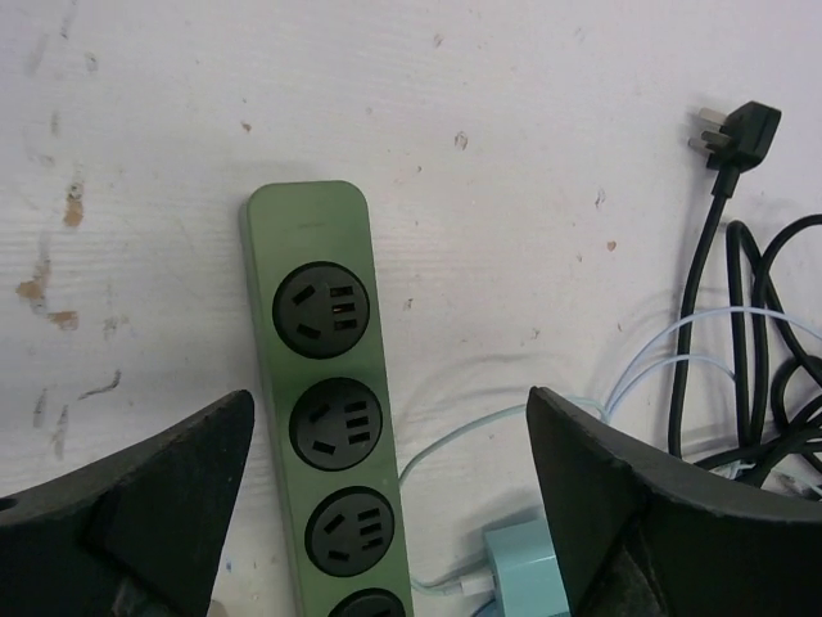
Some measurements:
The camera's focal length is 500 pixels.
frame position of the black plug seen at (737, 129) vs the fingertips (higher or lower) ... higher
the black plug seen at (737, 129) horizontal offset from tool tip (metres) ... 0.192 right
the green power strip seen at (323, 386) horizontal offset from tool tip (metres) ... 0.028 left
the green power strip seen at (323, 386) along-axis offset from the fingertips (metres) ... 0.025
